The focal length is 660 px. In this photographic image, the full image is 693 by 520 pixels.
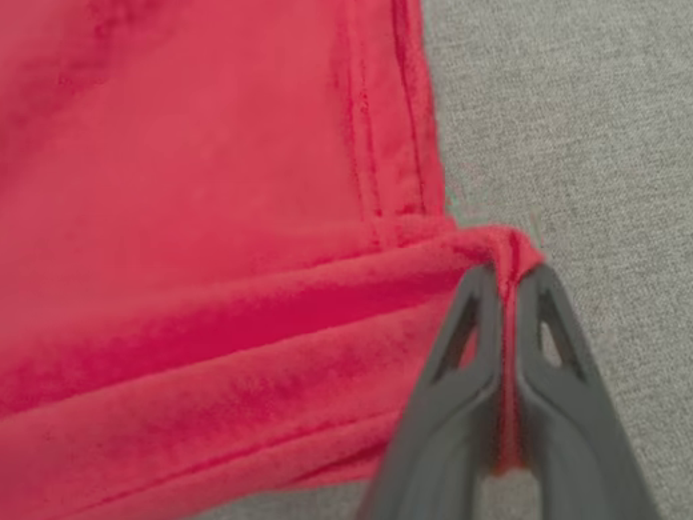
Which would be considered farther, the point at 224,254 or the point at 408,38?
the point at 408,38

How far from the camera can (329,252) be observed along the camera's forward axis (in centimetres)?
17.0

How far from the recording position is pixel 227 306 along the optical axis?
6.45 inches

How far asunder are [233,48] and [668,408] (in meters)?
0.17

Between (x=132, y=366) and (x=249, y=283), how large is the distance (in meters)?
0.03

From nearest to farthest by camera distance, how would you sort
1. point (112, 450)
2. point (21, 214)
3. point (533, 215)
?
point (112, 450)
point (533, 215)
point (21, 214)

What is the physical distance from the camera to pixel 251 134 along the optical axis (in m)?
0.20

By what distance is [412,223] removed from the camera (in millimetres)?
164

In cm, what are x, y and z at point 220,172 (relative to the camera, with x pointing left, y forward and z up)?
(3.3, 19.9, 2.4)

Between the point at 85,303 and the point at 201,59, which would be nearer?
the point at 85,303

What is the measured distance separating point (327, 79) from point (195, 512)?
12.5 cm

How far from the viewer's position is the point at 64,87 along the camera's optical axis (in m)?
0.23

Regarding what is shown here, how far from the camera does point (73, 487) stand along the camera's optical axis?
0.16 m

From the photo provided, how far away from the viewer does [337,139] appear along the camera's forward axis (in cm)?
19.5

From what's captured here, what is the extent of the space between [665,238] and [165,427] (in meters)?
0.13

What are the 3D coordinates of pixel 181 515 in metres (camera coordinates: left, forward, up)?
(0.035, 0.159, -0.057)

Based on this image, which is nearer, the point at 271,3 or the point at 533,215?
the point at 533,215

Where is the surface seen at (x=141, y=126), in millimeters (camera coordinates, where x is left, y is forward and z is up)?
(58, 217, 40)

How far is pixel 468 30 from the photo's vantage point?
0.21 metres

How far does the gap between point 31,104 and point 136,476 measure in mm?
125

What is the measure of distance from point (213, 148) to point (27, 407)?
0.08 m

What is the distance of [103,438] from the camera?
0.512 feet

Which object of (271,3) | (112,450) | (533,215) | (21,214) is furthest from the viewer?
(271,3)
